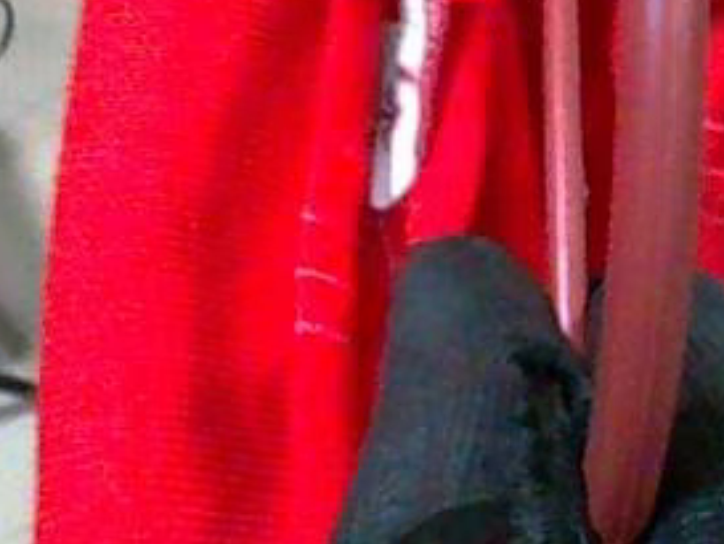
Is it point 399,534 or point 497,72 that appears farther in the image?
point 497,72

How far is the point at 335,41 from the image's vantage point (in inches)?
4.99

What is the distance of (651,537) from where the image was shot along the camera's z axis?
6.1cm

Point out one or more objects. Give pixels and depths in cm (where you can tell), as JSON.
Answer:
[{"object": "hanger", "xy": [651, 83]}, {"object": "shirt", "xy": [247, 189], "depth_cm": 12.5}]

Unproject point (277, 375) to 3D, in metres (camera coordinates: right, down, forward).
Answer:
(-0.009, 0.011, 0.123)

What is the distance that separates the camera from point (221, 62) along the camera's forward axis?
0.124 meters

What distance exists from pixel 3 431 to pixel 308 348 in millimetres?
1084

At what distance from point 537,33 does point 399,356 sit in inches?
2.77

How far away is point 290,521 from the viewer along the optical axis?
4.74 inches

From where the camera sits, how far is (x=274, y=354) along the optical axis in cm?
12.4

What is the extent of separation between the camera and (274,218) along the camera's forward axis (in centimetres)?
12.6

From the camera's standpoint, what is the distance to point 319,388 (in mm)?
123

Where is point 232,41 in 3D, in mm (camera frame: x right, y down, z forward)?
(-15, -27, 125)

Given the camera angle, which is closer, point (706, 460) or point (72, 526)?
point (706, 460)

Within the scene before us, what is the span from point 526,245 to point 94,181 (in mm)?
50

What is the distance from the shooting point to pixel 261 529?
4.68 inches
